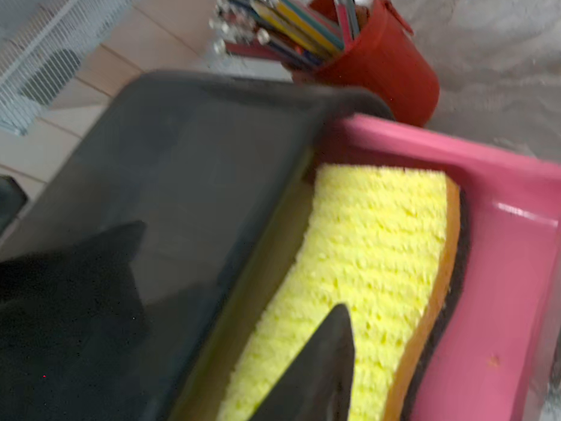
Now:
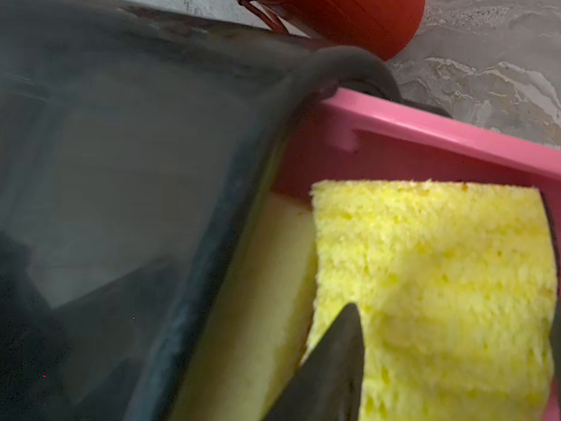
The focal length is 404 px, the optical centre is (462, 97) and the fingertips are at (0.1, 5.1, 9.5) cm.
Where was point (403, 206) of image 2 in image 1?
[365, 180]
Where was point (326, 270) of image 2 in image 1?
[315, 216]
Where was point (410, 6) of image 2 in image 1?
[426, 93]
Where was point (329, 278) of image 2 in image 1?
[315, 221]
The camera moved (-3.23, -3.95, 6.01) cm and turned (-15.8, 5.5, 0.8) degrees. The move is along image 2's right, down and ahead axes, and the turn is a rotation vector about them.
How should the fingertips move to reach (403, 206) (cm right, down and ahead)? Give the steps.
Match in image 1: (365, 180)
Lens distortion: small
Without the rotation = (365, 180) rotated by (15.8, -5.5, -0.8) degrees = (325, 70)
Shift in y = 70 - 206 = -136 px
Pixels from centre = 70 - 97 = -27 px
Depth = (focal length × move down - pixels from centre × move ahead) / shift = (404 × (-3.95) - (-27) × 6.01) / (-136) = (-1595.8 - (-162.27)) / (-136) = -1433.53 / (-136) = 10.5 cm
Right of the camera ≈ -1.6 cm
Down from the camera ≈ 2.7 cm
Offset = (right, down, depth) - fingertips = (-1.6, 2.7, 10.5) - (0.1, 5.1, 9.5) = (-1.7, -2.4, 1.0) cm
If I closed now, would that point be between the fingertips? no
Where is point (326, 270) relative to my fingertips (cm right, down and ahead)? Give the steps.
Match in image 1: (315, 216)
Lens distortion: small
Without the rotation = (315, 216) rotated by (15.8, -5.5, -0.8) degrees = (278, 106)
Shift in y = 106 - 270 = -164 px
Pixels from centre = 106 - 97 = 9 px
Depth = (focal length × move down - pixels from centre × move ahead) / shift = (404 × (-3.95) - 9 × 6.01) / (-164) = (-1595.8 - 54.09) / (-164) = -1649.89 / (-164) = 10.1 cm
Right of the camera ≈ -3.4 cm
Down from the camera ≈ 4.0 cm
Offset = (right, down, depth) - fingertips = (-3.4, 4.0, 10.1) - (0.1, 5.1, 9.5) = (-3.5, -1.1, 0.6) cm
If I closed now, would that point be between the fingertips? maybe
